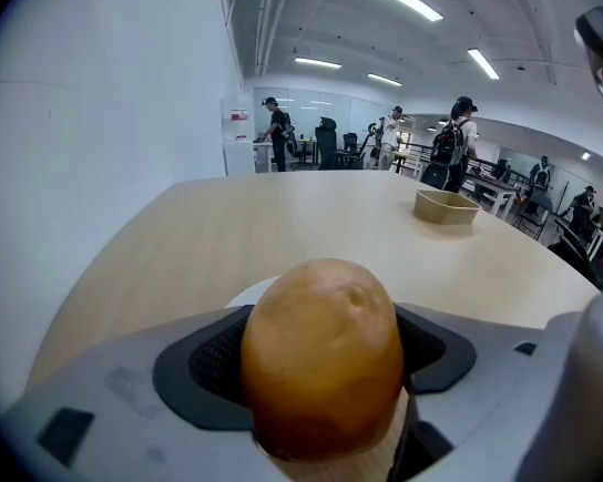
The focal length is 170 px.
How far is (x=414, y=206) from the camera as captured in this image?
1.216 feet

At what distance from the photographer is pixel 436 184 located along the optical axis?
1.255 metres

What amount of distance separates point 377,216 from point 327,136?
201.7 cm

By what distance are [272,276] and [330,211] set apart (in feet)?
0.666

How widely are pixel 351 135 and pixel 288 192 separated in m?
4.979

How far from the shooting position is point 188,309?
0.154 metres

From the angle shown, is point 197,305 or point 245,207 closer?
point 197,305

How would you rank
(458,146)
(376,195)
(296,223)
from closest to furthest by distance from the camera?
(296,223)
(376,195)
(458,146)

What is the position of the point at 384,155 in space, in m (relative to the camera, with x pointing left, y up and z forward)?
(-1.614, 1.678, 2.805)

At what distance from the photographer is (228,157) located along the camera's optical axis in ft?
4.859

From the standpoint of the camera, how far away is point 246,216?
323 mm

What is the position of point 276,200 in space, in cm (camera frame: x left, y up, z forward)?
(6.1, 9.8, 39.7)

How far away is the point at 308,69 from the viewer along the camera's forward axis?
3.214 metres

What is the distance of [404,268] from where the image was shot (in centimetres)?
19.7

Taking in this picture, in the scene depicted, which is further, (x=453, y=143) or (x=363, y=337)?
(x=453, y=143)

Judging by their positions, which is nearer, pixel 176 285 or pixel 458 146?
pixel 176 285

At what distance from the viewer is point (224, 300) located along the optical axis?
166 millimetres

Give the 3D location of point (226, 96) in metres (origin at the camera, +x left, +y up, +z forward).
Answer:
(0.738, 1.314, 1.188)

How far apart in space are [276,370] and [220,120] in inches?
71.04

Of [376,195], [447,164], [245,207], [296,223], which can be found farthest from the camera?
[447,164]

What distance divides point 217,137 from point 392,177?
1411 mm

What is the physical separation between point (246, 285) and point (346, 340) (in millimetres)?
136

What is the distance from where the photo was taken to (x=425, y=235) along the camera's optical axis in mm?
258
